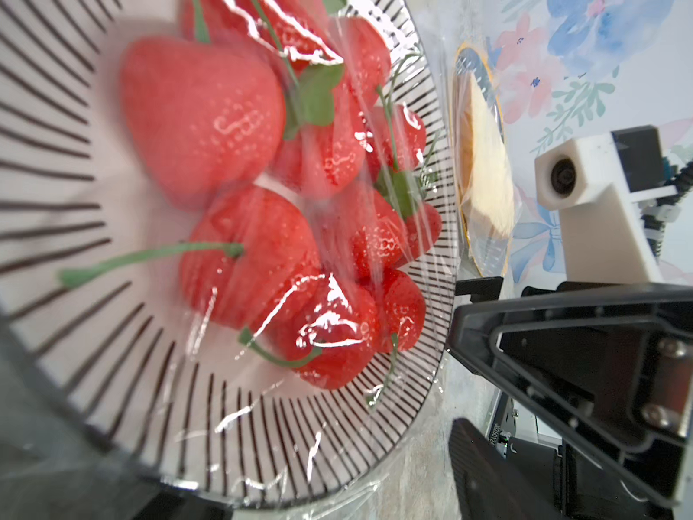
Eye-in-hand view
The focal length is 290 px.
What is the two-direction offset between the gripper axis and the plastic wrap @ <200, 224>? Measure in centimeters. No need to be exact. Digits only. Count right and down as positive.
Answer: [-4, -6]
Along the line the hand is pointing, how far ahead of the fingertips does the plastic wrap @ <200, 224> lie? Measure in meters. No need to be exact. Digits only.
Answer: 0.01
